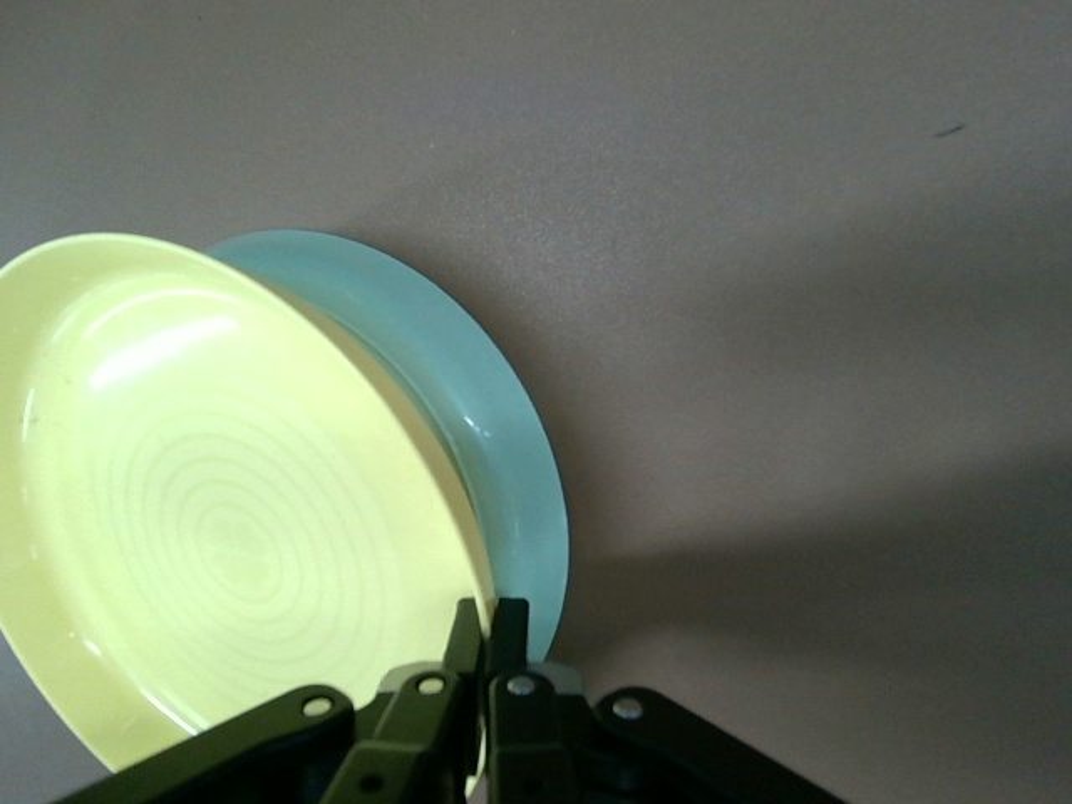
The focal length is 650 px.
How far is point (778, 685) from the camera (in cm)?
17.0
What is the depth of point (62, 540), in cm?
20.9
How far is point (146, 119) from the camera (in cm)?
20.4
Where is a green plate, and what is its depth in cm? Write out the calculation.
Position in the image: (486, 419)
Endpoints: (299, 232), (568, 567)
Apparent size = sqrt((568 - 299)**2 + (567 - 232)**2) = 430 px
Physical size ~ 12.6 cm
Distance from the camera = focal length * physical size / apparent size = 650 * 12.6 / 430 = 19.0 cm
